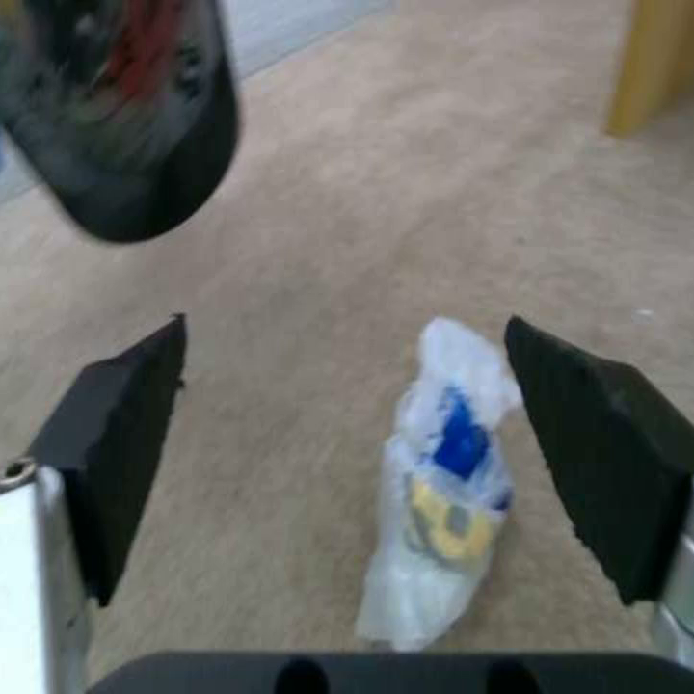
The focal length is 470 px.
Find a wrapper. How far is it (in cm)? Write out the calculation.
Position in the image: (442, 492)
Edges: (381, 478), (511, 498)
Apparent size = √((511 − 381)² + (498 − 478)²) = 132 px
Real size ≈ 7.7 cm
Distance from the camera = focal length × real size / apparent size = 470 × 7.7 / 132 = 27.4 cm
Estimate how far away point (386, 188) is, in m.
0.572
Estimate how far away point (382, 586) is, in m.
0.250
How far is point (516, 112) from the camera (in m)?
0.642
